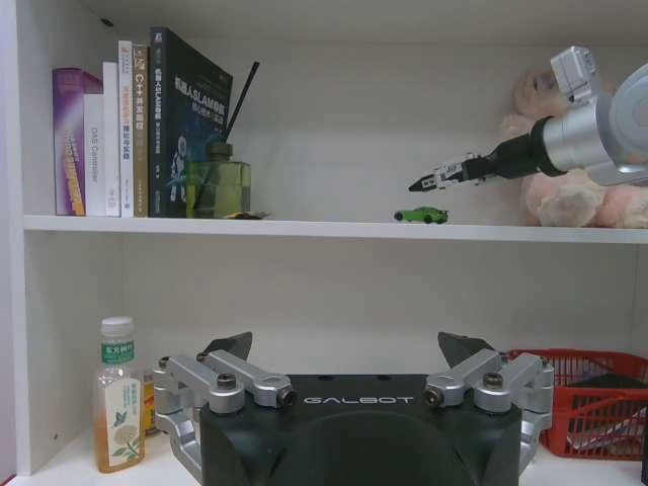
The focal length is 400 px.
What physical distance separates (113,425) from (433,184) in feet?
1.769

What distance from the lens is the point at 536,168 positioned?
458mm

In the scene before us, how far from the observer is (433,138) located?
729 millimetres

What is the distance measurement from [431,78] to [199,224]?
0.499 m

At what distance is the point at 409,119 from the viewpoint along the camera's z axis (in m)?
0.726

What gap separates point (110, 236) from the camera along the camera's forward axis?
0.710 m

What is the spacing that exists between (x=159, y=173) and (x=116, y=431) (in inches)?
14.05

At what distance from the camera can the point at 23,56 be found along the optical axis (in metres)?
0.500

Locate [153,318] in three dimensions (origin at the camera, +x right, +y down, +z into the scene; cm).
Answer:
(-32.8, 13.3, 75.7)

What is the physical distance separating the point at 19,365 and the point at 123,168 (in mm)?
290

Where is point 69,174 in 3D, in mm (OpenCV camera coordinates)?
(-362, -105, 559)

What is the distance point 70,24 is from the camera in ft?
1.922

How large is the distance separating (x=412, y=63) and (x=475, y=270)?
39.7cm

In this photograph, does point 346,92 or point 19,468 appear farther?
point 346,92

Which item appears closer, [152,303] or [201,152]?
[201,152]

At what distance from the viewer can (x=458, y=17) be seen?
2.034 ft

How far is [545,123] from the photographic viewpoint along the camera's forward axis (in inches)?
17.15

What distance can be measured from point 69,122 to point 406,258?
0.578 m

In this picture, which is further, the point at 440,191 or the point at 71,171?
the point at 440,191

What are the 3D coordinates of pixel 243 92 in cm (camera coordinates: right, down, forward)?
(-12.9, -24.5, 62.4)

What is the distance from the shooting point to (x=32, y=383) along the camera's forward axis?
20.85 inches
